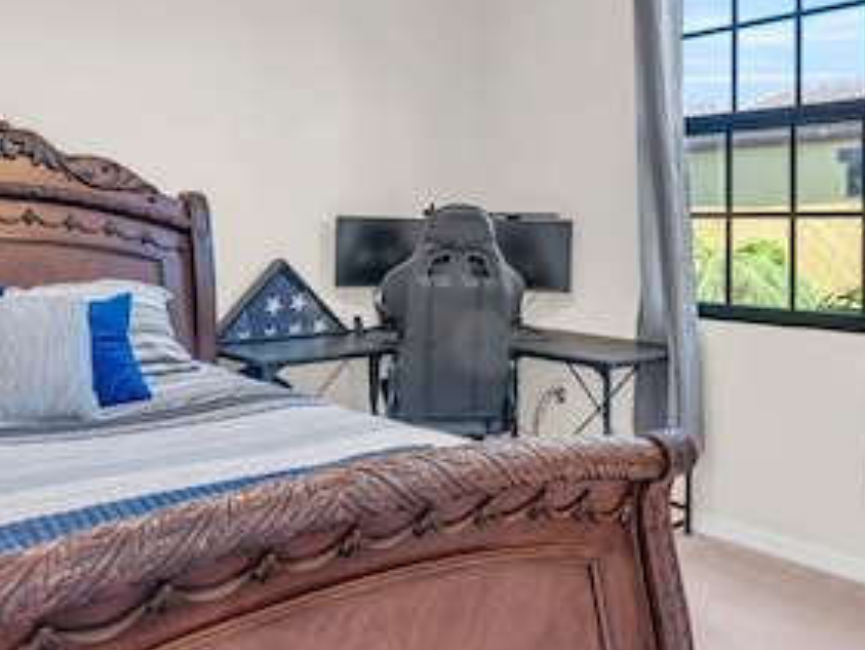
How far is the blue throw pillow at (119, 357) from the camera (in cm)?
266.2
